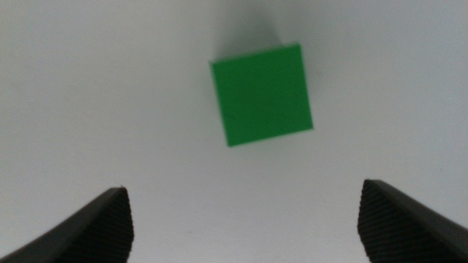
Relative to the jaws, the side-to-side position of the green cube at column 262, row 93 is 1 cm to the right.
Only counting the approach direction, the green cube at column 262, row 93 is forward of the fingertip plane by 7 cm.
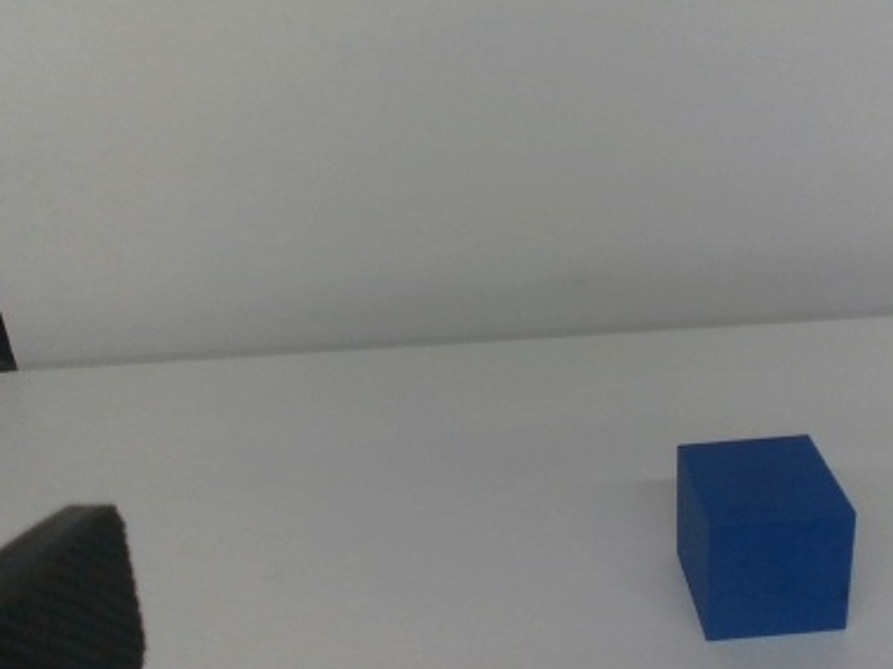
Relative to the jaws, the side-to-side position of the blue cube at column 767, row 538 is 8 cm to the right.
Only counting the approach direction, the blue cube at column 767, row 538 is forward of the fingertip plane by 20 cm.
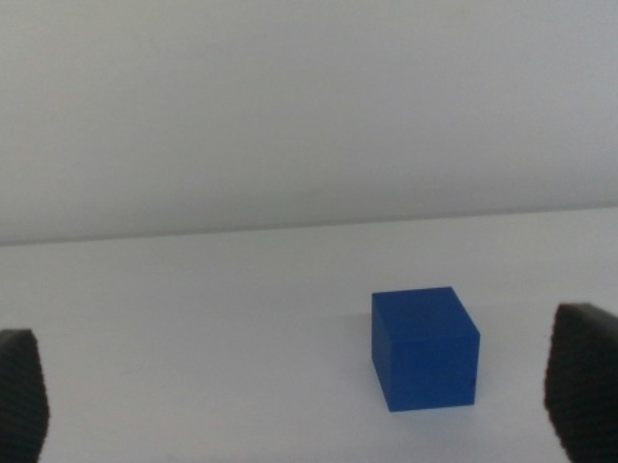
Relative to the jaws, the side-to-side position of the blue cube at column 425, row 346 is 8 cm to the right.
Only counting the approach direction, the blue cube at column 425, row 346 is forward of the fingertip plane by 20 cm.
